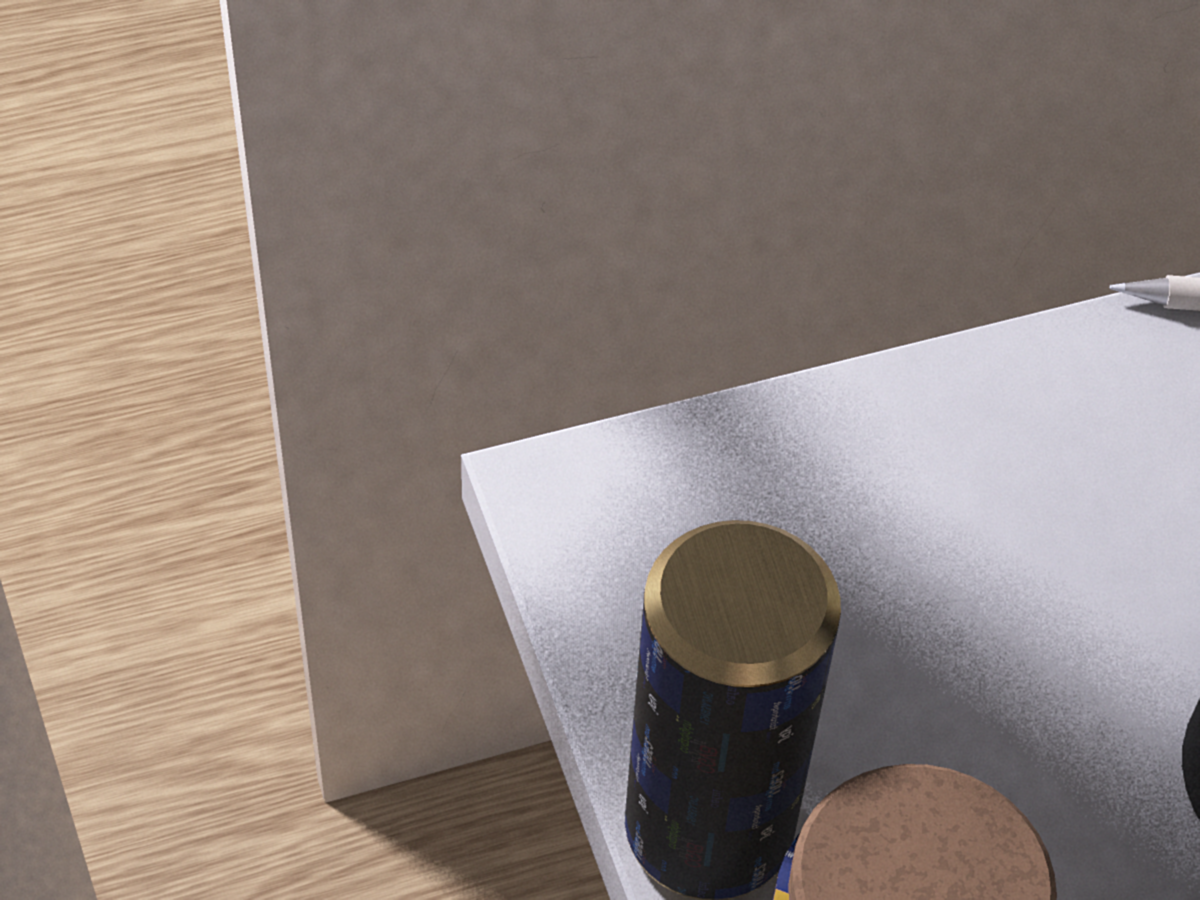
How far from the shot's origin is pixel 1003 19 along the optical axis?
1.286 metres

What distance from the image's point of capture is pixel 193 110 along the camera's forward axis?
212.4 centimetres

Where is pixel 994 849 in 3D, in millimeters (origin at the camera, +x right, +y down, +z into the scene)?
(102, 103, 615)

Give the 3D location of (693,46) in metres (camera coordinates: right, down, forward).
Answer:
(0.048, -0.208, 1.223)

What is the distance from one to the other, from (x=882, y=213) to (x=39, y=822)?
834mm

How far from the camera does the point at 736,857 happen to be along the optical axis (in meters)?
0.702

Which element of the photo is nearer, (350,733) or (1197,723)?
(1197,723)

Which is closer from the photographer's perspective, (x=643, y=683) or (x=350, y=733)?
(x=643, y=683)

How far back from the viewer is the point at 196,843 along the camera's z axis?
5.542 ft

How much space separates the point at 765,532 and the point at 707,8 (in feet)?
1.997

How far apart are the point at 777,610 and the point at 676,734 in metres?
0.049

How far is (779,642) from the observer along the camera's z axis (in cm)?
62.7

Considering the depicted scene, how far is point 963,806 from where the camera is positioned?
0.622 meters

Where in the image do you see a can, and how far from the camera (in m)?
(727, 705), 0.632 m

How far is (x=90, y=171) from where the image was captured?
81.71 inches

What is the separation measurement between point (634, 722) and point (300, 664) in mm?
1123

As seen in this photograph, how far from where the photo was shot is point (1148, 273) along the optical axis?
5.003 ft

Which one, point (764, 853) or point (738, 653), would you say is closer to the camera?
point (738, 653)
